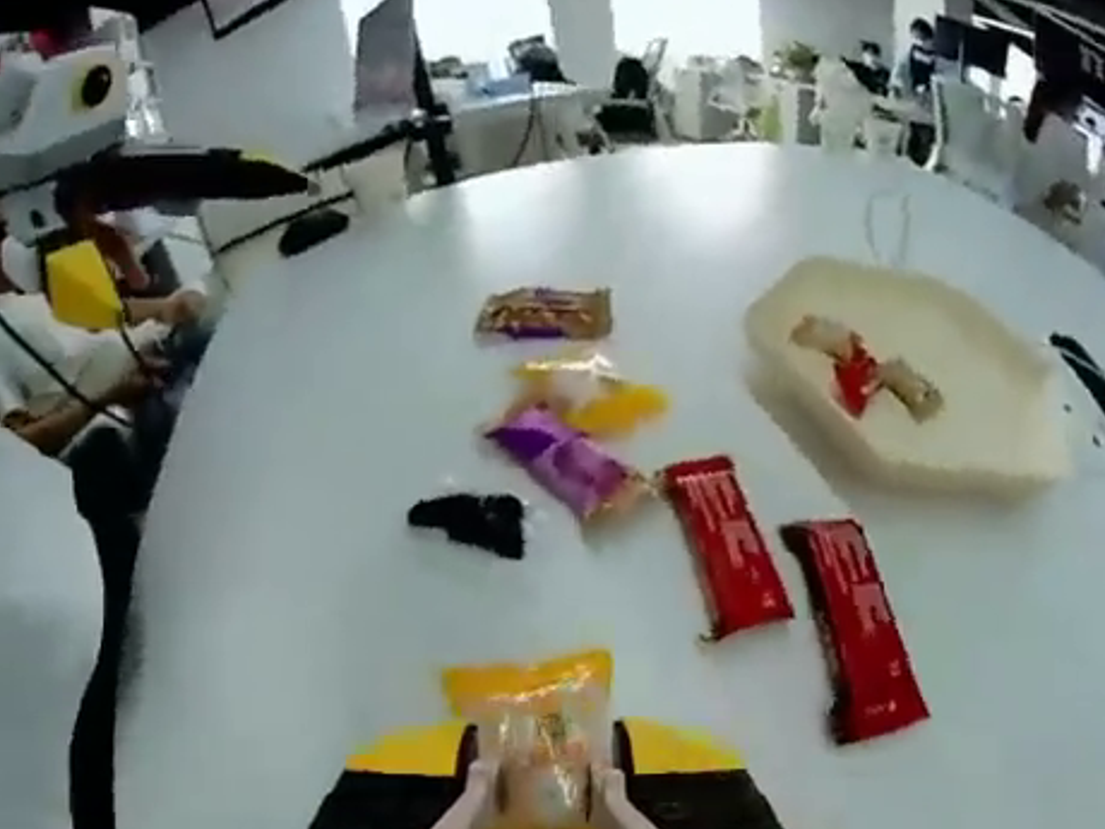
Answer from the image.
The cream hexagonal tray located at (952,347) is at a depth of 25.2 cm.
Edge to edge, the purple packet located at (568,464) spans 2.8 cm.
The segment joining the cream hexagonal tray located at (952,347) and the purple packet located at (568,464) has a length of 27.8 cm.
